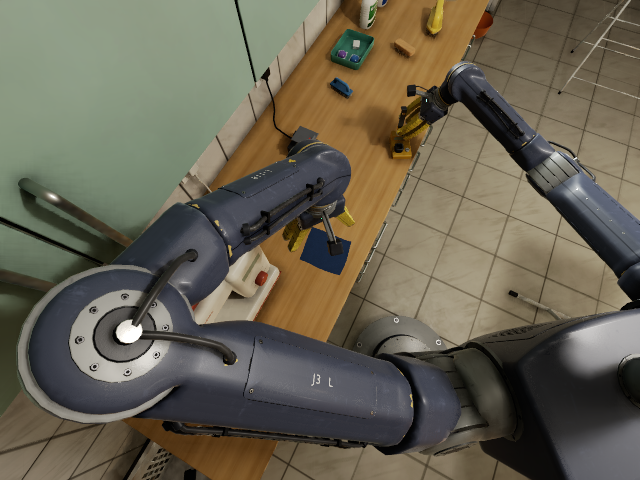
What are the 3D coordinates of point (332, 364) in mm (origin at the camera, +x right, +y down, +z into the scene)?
(13, 125, 313)

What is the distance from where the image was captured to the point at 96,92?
0.930 feet

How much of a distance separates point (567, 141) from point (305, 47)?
6.560ft

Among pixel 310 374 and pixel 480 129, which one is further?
pixel 480 129

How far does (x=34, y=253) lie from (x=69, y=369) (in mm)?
179

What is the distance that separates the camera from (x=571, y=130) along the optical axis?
87.12 inches

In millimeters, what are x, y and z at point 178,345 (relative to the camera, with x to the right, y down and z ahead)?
(-102, 76, 224)

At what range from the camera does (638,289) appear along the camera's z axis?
57.5cm

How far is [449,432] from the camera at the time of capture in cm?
39.8

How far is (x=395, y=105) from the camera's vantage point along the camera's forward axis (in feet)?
3.96

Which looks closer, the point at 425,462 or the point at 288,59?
the point at 288,59

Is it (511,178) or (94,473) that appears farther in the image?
(511,178)

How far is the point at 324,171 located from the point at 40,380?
0.35 m

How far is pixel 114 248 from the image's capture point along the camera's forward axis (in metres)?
0.38

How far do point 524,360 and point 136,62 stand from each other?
564 millimetres

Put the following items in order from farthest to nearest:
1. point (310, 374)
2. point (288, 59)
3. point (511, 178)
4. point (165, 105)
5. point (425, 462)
point (511, 178) > point (425, 462) > point (288, 59) > point (165, 105) > point (310, 374)

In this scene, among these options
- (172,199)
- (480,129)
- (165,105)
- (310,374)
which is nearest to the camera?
(310,374)

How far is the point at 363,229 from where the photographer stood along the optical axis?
102.4cm

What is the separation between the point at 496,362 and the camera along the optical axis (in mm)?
443

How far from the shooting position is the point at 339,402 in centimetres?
30.2

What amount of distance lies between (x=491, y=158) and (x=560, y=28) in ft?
4.97

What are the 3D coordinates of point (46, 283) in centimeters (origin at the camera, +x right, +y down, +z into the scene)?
(-25.0, 4.0, 28.5)

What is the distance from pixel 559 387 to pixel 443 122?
2.20 m
